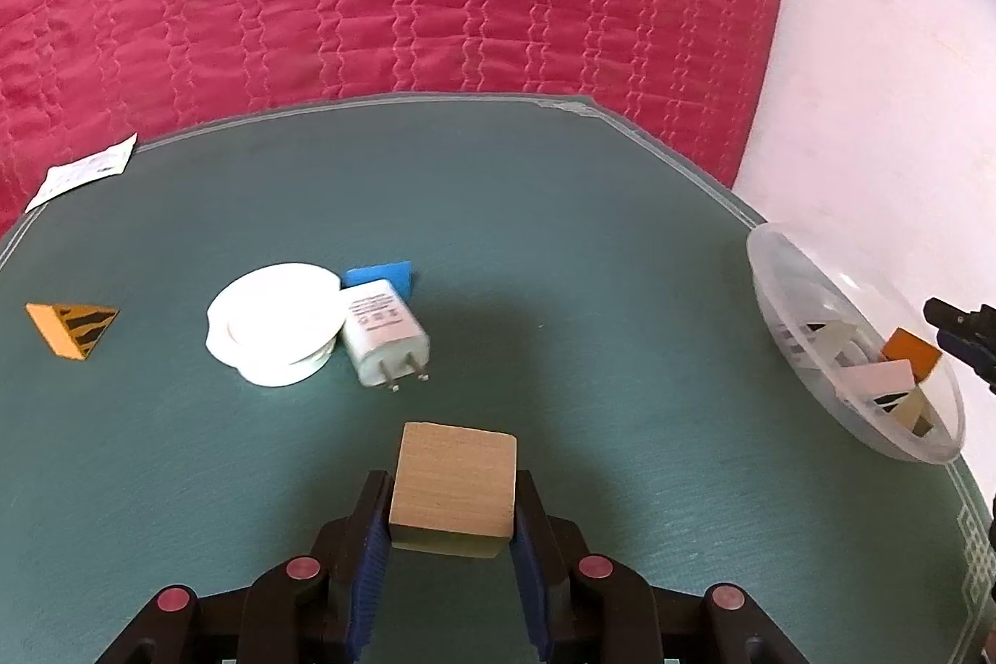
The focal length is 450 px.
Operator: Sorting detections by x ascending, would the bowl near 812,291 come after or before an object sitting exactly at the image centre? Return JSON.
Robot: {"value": "after"}
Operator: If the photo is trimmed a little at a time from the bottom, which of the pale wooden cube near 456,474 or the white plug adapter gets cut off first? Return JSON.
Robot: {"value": "the pale wooden cube"}
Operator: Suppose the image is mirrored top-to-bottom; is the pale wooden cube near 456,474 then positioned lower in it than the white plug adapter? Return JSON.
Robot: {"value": "no"}
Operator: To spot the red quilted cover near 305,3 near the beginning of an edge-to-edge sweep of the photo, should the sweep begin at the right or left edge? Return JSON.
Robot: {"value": "left"}
